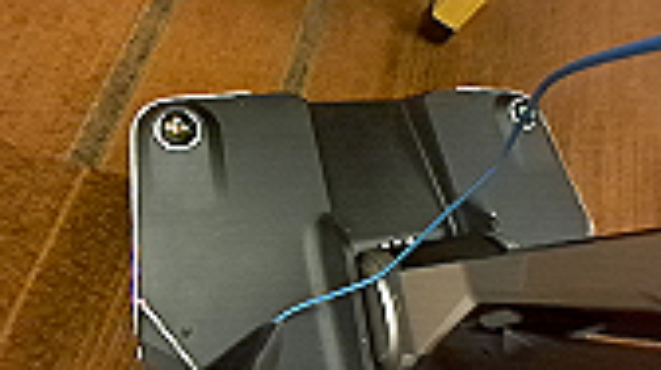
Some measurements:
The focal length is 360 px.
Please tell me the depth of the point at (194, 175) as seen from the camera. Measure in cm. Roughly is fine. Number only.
43
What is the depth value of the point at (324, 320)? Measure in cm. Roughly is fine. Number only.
39
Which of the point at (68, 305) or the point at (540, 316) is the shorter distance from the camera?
point at (540, 316)
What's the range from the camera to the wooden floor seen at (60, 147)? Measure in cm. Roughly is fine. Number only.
66
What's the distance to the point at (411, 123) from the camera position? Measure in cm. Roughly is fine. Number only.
58
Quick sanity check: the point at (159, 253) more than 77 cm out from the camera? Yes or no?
no
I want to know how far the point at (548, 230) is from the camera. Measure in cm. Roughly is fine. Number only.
55
